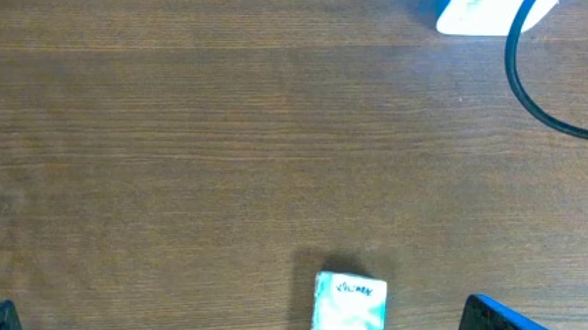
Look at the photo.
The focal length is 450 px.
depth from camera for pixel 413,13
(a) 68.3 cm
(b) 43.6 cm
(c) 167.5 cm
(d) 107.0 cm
b

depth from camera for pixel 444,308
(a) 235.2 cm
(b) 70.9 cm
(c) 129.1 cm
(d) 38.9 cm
d

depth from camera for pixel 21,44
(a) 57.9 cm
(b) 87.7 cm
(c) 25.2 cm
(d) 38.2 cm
d

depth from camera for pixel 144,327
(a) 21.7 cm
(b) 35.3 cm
b

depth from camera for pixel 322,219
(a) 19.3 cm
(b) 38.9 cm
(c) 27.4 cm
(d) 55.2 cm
b

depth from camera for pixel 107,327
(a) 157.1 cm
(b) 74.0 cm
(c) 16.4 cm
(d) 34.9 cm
d

